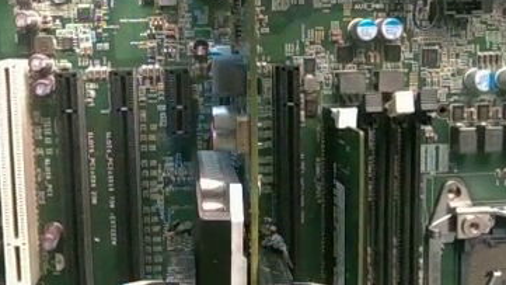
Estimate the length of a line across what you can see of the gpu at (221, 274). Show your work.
Actual size: about 1.3 cm
Opposite edges: (196, 275), (248, 274)
Size in the image = sqrt((248 - 196)^2 + (275 - 274)^2) = 52 px
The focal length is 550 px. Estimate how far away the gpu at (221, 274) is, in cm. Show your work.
Depth = focal length * actual size / size in the image = 550 * 1.3 / 52 = 13.8 cm
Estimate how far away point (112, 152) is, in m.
0.212
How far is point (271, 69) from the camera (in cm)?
21.2
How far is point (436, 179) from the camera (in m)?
0.218
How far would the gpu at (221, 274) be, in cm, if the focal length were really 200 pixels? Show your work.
Depth = focal length * actual size / size in the image = 200 * 1.3 / 52 = 5.0 cm
